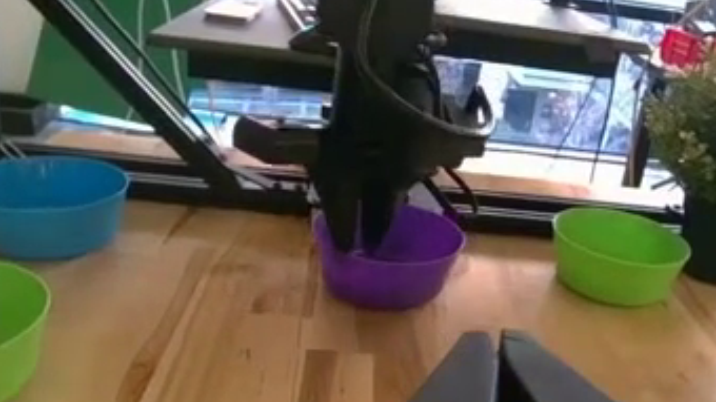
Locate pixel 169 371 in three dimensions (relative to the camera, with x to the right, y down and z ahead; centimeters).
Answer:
(-11.3, 10.4, 42.3)

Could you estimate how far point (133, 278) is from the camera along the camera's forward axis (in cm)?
52.5

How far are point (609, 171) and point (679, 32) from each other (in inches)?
46.81

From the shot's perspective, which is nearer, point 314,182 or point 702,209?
point 314,182

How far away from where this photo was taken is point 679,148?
55.2cm

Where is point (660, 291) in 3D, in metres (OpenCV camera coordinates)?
(0.254, 0.076, 0.543)

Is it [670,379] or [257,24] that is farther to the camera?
[257,24]

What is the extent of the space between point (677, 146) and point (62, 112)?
340.3cm

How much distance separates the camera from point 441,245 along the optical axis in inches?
22.41

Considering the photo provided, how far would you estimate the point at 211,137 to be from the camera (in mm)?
674

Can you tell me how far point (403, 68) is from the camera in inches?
16.24

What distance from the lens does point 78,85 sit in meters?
3.403

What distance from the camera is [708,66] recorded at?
553 millimetres

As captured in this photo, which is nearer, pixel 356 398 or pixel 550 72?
pixel 356 398

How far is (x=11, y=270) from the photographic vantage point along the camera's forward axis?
0.428 metres

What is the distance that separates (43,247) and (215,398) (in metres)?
0.214

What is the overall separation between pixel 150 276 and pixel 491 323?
259 mm

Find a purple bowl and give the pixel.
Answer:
[392,257]
